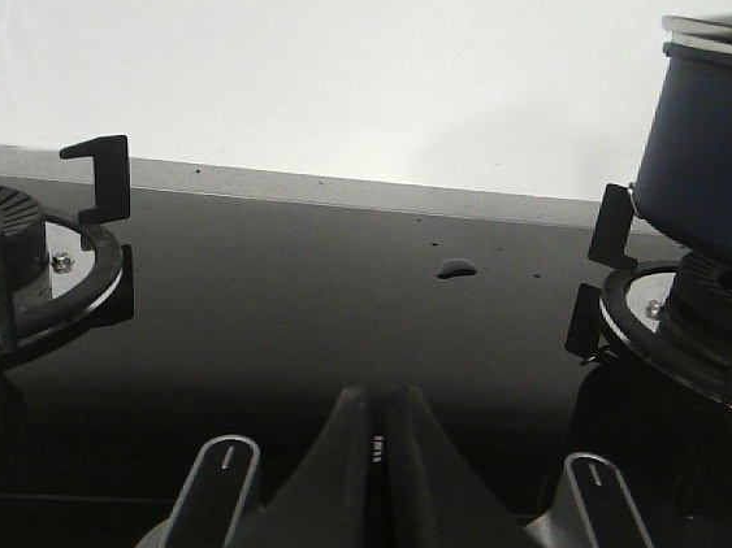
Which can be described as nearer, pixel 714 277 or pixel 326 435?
pixel 326 435

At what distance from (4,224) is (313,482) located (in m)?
0.285

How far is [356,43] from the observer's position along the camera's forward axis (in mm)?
520

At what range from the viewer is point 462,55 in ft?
1.724

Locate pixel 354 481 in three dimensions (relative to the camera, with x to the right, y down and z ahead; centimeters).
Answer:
(-0.1, 2.7, 8.4)

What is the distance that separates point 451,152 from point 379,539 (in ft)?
1.599

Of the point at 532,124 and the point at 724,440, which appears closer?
the point at 724,440

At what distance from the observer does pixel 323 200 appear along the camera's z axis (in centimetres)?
50.7

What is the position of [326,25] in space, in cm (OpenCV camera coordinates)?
(-3.1, -20.1, 51.4)

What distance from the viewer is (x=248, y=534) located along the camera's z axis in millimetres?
72

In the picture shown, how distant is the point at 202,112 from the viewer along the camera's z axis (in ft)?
1.774

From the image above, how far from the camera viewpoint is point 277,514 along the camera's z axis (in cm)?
7.6

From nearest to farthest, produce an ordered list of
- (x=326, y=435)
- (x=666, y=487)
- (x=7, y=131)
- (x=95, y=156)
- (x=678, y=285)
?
(x=326, y=435) < (x=666, y=487) < (x=678, y=285) < (x=95, y=156) < (x=7, y=131)

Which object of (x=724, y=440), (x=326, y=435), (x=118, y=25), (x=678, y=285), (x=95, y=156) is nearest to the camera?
(x=326, y=435)

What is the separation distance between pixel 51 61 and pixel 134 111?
7.1 centimetres

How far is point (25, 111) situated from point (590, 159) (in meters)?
0.482

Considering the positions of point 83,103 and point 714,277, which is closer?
point 714,277

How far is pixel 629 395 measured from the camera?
0.961 feet

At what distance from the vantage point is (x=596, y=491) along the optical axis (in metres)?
0.138

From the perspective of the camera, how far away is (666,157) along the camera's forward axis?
302 mm

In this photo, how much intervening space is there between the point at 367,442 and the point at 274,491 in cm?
13.7

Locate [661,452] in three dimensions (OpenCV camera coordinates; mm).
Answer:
(118, 71, 257)

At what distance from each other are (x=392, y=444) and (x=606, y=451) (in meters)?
0.188
